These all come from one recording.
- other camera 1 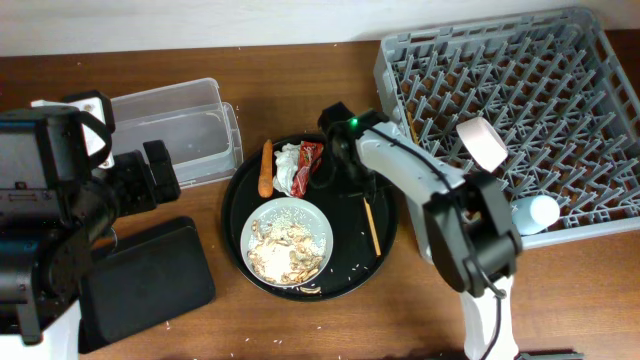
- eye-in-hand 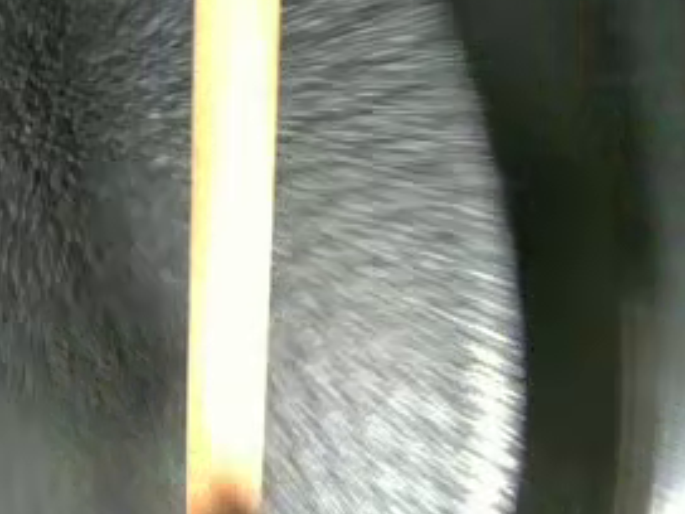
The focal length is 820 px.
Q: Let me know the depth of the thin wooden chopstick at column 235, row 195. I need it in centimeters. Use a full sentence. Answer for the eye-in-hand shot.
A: The estimated depth of the thin wooden chopstick at column 235, row 195 from the camera is 7.8 centimeters.
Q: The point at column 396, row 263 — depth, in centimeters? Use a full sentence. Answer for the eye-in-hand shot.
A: The photo places the point at column 396, row 263 at a depth of 10.9 centimeters.
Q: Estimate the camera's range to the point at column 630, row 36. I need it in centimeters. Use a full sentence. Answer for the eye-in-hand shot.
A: The distance from the camera to the point at column 630, row 36 is 10.2 centimeters.
